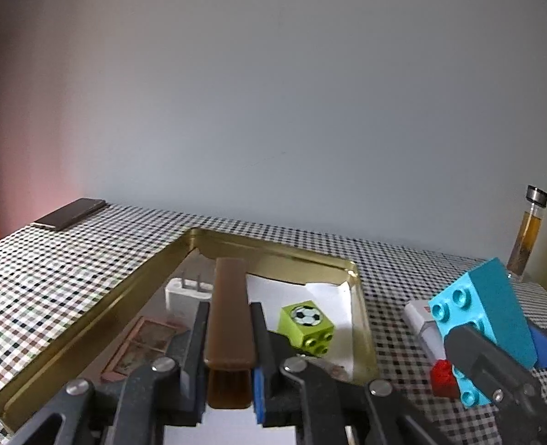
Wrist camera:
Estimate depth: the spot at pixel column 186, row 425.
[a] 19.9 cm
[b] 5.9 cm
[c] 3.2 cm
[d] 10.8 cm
[b]
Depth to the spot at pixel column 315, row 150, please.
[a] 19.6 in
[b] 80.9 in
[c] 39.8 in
[a]
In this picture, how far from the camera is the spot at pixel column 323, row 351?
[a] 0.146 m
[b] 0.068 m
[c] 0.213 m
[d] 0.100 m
[c]
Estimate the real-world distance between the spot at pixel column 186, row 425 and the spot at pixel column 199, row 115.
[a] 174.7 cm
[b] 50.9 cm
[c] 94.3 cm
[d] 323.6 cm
[b]
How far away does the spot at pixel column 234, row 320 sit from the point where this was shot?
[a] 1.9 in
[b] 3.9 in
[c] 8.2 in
[b]
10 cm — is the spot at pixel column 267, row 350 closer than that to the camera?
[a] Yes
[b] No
[a]
